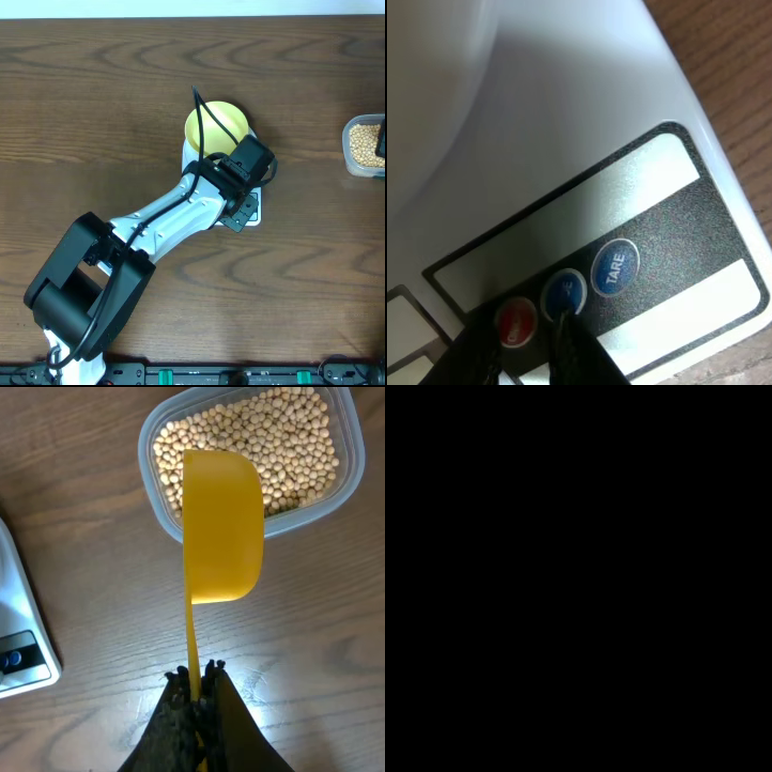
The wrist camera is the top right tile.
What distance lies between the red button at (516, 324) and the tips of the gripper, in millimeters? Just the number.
4
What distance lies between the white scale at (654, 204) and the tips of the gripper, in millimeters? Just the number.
46
